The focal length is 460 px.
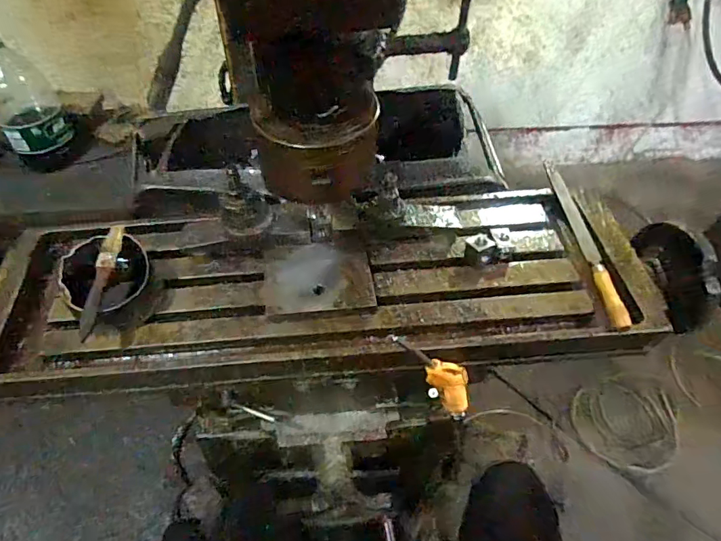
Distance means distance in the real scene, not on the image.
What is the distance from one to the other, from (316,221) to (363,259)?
0.076m

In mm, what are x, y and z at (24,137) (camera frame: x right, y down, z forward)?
(-945, -374, 1217)

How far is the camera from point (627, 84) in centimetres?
181.8

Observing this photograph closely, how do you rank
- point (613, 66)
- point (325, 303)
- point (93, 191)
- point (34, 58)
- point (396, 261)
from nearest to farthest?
point (325, 303)
point (396, 261)
point (93, 191)
point (34, 58)
point (613, 66)

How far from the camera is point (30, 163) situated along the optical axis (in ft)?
4.083

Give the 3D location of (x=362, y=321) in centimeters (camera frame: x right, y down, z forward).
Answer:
(0.0, 6.1, 54.3)

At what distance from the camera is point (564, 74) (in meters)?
1.754

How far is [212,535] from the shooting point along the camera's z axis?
872 mm

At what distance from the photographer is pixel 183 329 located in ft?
1.687

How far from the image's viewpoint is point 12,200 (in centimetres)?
133.4

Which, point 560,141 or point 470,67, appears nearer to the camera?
point 470,67

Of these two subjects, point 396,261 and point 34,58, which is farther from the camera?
point 34,58

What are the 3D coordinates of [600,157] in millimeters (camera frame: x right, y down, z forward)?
(996, -472, 2076)

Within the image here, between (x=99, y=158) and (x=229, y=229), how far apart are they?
105.0cm

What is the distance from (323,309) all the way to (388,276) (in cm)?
9.8

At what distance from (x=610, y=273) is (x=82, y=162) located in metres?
1.387

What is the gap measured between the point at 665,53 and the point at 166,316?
1.909m

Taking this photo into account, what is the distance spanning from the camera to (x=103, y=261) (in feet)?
1.651

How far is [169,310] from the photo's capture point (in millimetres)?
522

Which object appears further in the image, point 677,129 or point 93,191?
point 677,129

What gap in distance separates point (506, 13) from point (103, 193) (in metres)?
1.395

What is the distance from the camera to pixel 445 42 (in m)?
0.414

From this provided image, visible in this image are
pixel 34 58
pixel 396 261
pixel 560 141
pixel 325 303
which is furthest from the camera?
pixel 560 141
